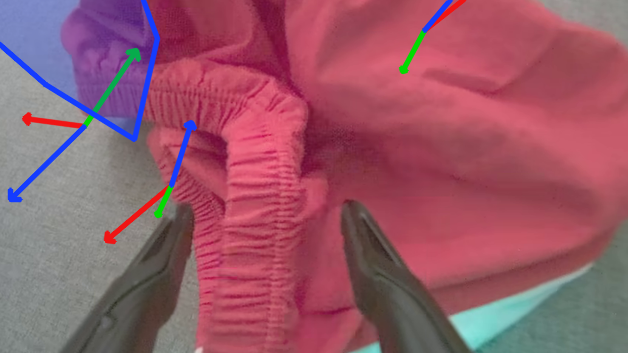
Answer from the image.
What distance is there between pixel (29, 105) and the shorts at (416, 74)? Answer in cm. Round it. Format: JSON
{"value_cm": 22}
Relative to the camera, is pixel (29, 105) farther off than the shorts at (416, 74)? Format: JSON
{"value": true}
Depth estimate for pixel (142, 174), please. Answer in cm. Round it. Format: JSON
{"value_cm": 17}
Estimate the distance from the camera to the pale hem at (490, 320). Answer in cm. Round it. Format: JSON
{"value_cm": 12}
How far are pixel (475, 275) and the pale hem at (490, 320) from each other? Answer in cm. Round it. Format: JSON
{"value_cm": 2}
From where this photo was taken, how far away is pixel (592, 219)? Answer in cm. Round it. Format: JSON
{"value_cm": 11}
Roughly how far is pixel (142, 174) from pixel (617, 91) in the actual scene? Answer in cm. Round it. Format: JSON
{"value_cm": 18}
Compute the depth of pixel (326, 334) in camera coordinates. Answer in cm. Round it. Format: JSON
{"value_cm": 11}
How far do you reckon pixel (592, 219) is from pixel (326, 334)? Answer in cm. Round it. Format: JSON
{"value_cm": 8}
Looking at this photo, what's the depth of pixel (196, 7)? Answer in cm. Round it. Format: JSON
{"value_cm": 13}
